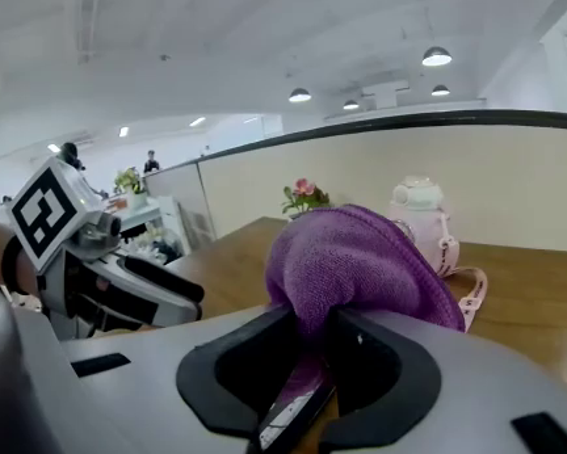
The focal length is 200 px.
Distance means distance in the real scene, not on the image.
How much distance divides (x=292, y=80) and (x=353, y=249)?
638.6 centimetres

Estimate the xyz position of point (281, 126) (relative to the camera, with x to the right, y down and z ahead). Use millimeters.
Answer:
(-116, -3103, 5701)

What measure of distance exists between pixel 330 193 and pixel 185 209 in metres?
1.272

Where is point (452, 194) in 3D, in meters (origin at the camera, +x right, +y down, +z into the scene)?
(0.350, -0.061, 0.323)

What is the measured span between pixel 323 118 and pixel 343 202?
629.8 cm

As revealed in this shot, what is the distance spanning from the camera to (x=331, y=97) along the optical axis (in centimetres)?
519.8

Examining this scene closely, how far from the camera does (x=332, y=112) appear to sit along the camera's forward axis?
550.3 centimetres

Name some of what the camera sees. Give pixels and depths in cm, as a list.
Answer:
- purple cloth [356,267]: 9.4 cm

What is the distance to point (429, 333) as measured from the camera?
0.207 ft

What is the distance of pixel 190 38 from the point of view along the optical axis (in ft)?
9.262

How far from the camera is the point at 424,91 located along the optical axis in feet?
10.998

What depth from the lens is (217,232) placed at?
3.803 ft

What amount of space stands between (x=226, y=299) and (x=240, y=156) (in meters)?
0.569

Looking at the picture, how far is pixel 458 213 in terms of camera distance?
32.5 centimetres

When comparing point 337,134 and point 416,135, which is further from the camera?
point 337,134

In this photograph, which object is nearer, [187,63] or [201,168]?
[201,168]

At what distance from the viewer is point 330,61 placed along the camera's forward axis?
12.948 ft

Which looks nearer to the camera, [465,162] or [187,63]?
[465,162]
